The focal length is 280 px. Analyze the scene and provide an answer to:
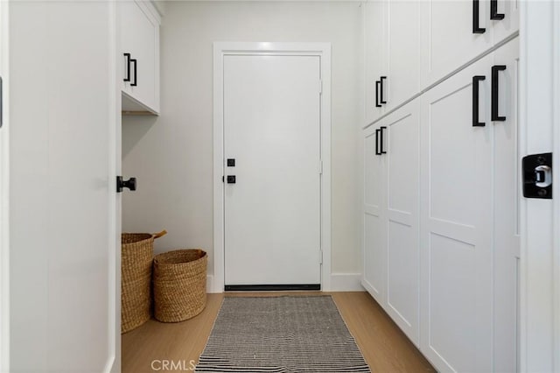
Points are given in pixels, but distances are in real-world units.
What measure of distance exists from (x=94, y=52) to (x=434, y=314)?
160 centimetres

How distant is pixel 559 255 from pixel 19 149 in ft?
2.98

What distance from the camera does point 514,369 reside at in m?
0.81

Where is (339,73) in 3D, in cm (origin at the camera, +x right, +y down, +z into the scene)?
(49, -91, 228)

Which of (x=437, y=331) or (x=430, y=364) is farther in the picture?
(x=430, y=364)

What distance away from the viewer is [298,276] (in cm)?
227

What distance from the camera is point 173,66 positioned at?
7.27 ft

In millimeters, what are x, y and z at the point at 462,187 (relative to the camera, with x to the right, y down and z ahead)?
(654, 5, 1010)

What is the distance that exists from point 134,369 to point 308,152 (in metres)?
1.74

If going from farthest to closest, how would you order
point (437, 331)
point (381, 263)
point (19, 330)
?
point (381, 263) → point (437, 331) → point (19, 330)

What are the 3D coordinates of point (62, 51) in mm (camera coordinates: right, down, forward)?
(-538, -335, 697)

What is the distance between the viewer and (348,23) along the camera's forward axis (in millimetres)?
2268

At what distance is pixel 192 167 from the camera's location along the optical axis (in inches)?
88.0

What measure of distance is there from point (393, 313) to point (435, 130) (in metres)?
1.03

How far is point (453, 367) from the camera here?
1068 mm

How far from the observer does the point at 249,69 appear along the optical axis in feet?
7.36

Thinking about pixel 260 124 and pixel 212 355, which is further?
pixel 260 124

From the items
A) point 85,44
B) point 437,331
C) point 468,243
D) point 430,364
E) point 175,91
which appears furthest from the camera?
point 175,91

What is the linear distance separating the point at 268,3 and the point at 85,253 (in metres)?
2.22

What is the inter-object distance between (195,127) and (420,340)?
2004 millimetres

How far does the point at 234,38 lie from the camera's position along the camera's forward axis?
7.32 ft

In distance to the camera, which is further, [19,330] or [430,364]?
[430,364]

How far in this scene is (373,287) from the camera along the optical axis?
1.92 m
